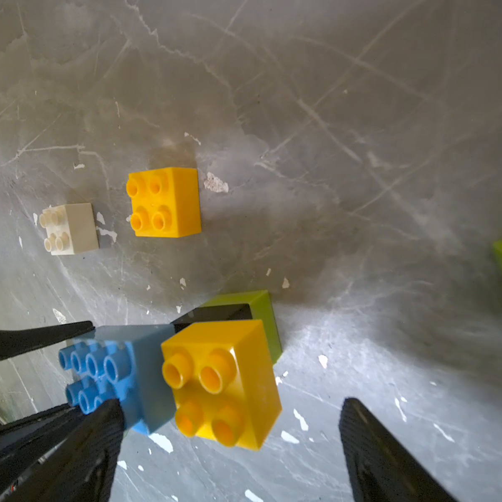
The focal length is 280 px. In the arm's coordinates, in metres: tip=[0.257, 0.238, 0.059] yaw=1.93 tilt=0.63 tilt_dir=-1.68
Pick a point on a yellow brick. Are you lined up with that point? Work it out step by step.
Yellow brick: at (218, 363)
Where the gripper would land if it went straight down: (228, 413)
Error right in the image ≈ 0.001 m
Error up in the image ≈ 0.021 m
Image right, in the arm's axes = (cos(yaw), sin(yaw)) = (cos(1.93), sin(1.93)) = (-0.352, 0.936)
Image up, in the arm's axes = (-sin(yaw), cos(yaw)) = (-0.936, -0.352)
Move = error right · image right + error up · image up = 0.001 · (-0.352, 0.936) + 0.021 · (-0.936, -0.352) = (-0.020, -0.006) m
New position = tip + move = (0.257, 0.238) + (-0.020, -0.006) = (0.237, 0.232) m
Length of the move = √((-0.020)² + (-0.006)²) = 0.021 m
Lined up (within 0.02 m)? 0.021 ≥ 0.02, so no
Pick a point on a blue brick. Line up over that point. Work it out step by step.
Blue brick: at (117, 361)
Where the gripper would land if it went straight down: (228, 413)
Error right in the image ≈ -0.034 m
Error up in the image ≈ 0.015 m
Image right, in the arm's axes = (cos(yaw), sin(yaw)) = (cos(1.93), sin(1.93)) = (-0.352, 0.936)
Image up, in the arm's axes = (-sin(yaw), cos(yaw)) = (-0.936, -0.352)
Move = error right · image right + error up · image up = -0.034 · (-0.352, 0.936) + 0.015 · (-0.936, -0.352) = (-0.002, -0.037) m
New position = tip + move = (0.257, 0.238) + (-0.002, -0.037) = (0.255, 0.201) m
Length of the move = √((-0.002)² + (-0.037)²) = 0.037 m
Already lined up (within 0.02 m)? 0.037 ≥ 0.02, so no
